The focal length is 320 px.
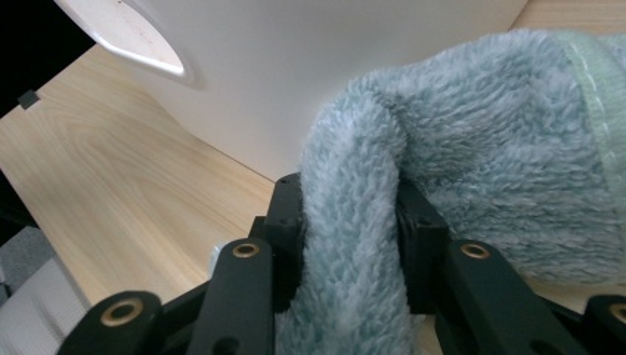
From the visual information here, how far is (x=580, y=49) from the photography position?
0.071m

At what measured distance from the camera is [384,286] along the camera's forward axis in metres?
0.071

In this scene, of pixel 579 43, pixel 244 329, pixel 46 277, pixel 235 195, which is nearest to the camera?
pixel 244 329

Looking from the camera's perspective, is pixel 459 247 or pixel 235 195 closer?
pixel 459 247

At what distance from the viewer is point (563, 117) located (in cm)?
7.1

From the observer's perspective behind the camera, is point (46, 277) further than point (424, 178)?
Yes

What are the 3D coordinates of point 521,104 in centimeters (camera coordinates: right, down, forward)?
(5.0, -1.7, 7.6)

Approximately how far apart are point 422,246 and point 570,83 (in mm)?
48

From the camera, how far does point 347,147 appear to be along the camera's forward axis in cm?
7.8

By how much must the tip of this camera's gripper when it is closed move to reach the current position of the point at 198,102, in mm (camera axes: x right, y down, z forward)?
(-67, -45, 52)

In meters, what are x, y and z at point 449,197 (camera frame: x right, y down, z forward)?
(0.038, 0.006, 0.089)

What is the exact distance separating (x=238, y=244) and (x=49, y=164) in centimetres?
30.6

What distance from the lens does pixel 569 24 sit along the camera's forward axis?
18.1cm

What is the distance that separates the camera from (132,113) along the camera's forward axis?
11.45 inches

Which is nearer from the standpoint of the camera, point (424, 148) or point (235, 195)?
point (424, 148)

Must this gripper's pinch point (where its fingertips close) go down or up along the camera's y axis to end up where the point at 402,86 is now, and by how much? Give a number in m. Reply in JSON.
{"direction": "up", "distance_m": 0.029}

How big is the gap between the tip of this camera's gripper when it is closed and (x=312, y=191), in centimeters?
3.2

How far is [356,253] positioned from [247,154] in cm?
12.0

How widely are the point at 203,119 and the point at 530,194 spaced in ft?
0.523

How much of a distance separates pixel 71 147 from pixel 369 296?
1.066 feet

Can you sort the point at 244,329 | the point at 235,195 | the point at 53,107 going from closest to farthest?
the point at 244,329, the point at 235,195, the point at 53,107

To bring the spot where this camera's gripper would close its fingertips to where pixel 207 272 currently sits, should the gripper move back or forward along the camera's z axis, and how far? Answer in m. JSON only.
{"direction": "forward", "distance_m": 0.052}

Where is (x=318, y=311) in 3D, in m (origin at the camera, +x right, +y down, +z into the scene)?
(0.001, 0.030, 0.071)

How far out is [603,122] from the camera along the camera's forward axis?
6.7 cm

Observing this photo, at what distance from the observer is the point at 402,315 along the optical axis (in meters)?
0.072

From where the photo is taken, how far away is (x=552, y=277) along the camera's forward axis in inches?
3.34
